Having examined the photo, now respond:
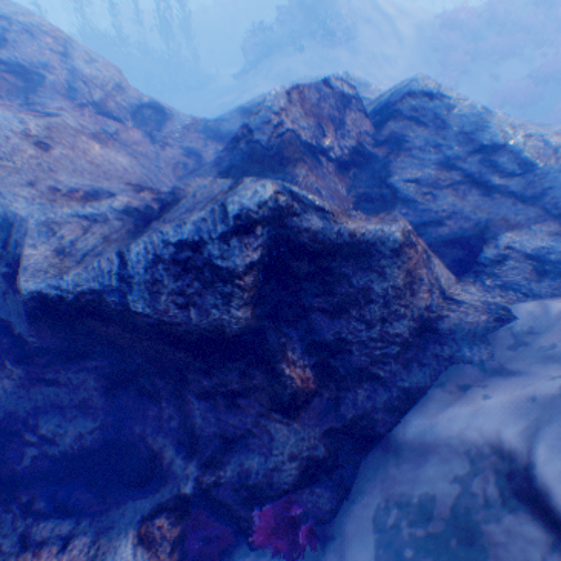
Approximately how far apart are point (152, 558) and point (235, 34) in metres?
35.3

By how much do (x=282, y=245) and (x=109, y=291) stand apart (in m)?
1.53

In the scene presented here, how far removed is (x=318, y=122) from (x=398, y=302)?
3.06m

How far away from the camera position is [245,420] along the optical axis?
4843 millimetres

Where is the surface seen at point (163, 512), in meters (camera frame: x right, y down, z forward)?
(-1.06, 2.15, 4.55)

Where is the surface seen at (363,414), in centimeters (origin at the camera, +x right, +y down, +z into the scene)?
(87, 139, 491)

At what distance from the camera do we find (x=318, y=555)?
475cm

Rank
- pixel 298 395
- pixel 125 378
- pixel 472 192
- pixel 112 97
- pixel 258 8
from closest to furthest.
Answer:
pixel 298 395 → pixel 125 378 → pixel 472 192 → pixel 112 97 → pixel 258 8

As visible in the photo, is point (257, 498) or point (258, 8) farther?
point (258, 8)

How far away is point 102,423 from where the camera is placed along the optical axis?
18.1 feet

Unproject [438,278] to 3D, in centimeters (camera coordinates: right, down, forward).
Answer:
(169, -1, 504)

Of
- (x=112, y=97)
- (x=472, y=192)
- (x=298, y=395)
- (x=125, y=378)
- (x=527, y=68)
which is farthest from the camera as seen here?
(x=527, y=68)

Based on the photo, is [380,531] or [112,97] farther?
[112,97]

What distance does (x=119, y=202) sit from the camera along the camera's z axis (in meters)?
5.47

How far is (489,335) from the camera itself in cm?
483

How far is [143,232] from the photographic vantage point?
4933 mm

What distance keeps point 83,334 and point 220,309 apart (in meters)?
1.63

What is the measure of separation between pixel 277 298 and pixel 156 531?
94.1 inches

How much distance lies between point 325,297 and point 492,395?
1820 mm

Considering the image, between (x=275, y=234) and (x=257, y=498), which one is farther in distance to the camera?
(x=257, y=498)

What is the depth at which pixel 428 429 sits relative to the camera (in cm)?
453

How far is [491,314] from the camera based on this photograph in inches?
191

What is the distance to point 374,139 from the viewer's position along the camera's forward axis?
7.04 metres
